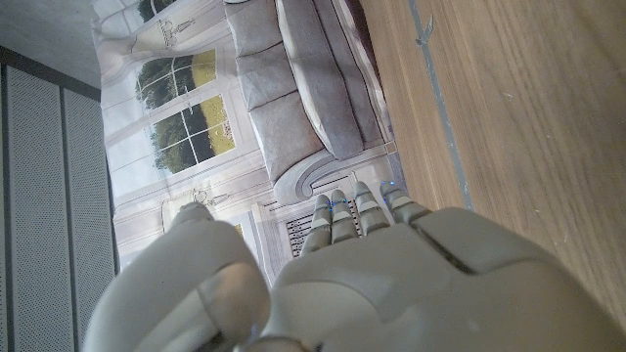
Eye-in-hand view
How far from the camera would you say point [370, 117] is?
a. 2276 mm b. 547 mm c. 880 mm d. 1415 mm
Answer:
b
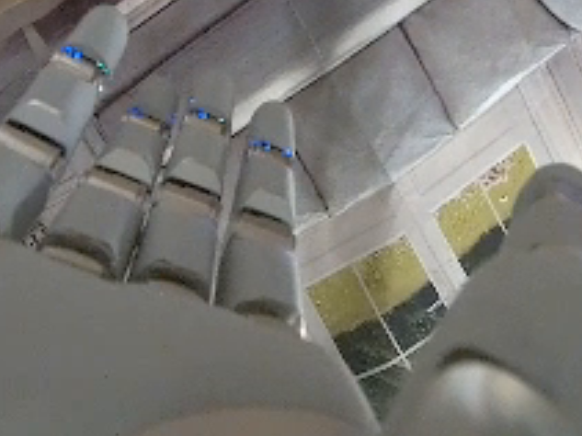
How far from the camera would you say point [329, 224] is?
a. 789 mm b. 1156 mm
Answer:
a
